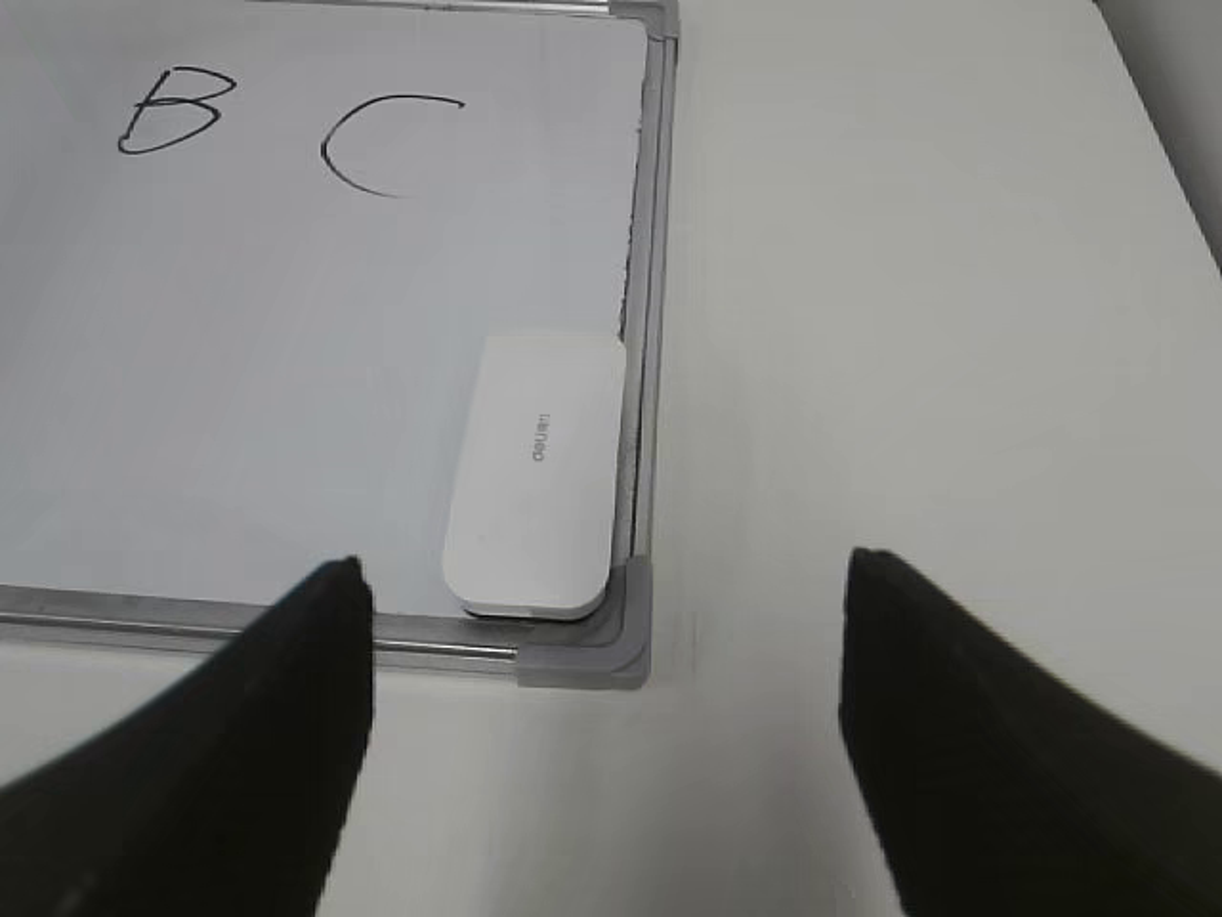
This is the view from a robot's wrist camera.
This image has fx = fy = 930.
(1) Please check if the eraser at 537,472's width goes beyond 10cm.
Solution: No
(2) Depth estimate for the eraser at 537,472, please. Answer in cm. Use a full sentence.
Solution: The estimated depth of the eraser at 537,472 from the camera is 37.8cm.
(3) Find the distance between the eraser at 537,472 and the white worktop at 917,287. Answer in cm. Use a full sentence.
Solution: The 3D distance between the eraser at 537,472 and the white worktop at 917,287 comes to 22.1cm.
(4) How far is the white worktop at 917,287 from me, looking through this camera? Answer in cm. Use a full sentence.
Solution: The z-distance from the camera to the white worktop at 917,287 is 46.8cm.
